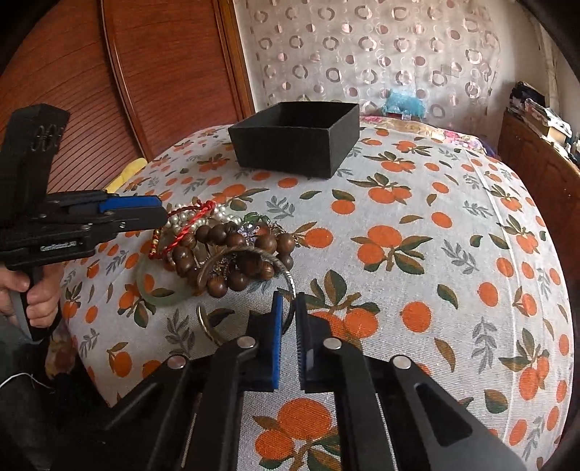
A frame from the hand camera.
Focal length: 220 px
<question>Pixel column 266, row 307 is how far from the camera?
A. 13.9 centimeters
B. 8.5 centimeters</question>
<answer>A</answer>
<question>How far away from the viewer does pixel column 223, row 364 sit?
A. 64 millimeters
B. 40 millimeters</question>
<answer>A</answer>
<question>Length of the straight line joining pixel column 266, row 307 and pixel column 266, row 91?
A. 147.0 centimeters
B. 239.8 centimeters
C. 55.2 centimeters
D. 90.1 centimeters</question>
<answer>B</answer>
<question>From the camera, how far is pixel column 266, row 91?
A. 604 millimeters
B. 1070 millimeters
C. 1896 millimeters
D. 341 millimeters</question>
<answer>C</answer>
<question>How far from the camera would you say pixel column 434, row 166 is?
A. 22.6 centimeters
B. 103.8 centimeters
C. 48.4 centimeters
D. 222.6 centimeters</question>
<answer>A</answer>
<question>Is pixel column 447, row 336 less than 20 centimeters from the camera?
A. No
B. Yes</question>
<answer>B</answer>
